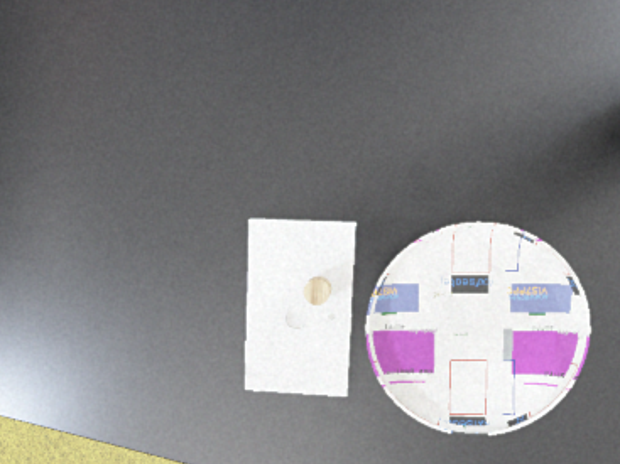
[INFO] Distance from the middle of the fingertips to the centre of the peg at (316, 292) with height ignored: 25 mm
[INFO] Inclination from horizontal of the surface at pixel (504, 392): 0 degrees
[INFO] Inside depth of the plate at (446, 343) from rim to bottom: 14 mm
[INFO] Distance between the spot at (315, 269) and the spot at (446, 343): 118 mm
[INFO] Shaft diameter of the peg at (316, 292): 20 mm
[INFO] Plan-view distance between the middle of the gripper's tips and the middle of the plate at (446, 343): 112 mm
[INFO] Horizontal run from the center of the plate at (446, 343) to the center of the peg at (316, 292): 122 mm
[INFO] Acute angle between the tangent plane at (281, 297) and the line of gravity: 90 degrees
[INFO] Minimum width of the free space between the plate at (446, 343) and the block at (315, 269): 12 mm
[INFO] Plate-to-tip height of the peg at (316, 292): 23 mm
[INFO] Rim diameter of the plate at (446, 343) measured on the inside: 159 mm
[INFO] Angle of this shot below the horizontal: 85 degrees
